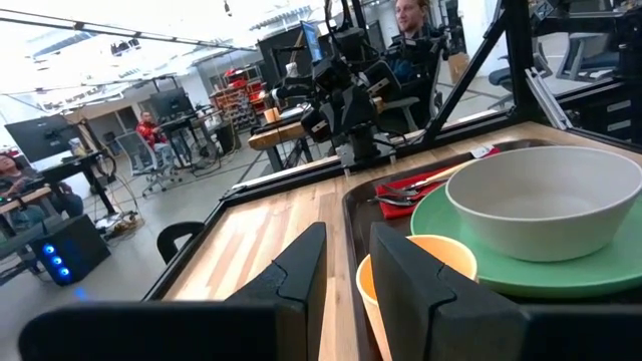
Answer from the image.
- camera range to the spot at pixel (40, 249): 10.1 feet
- which nearer the spot at pixel (194, 127) or the spot at pixel (204, 205): The spot at pixel (204, 205)
- estimated depth of the spot at pixel (551, 165): 1.3 feet
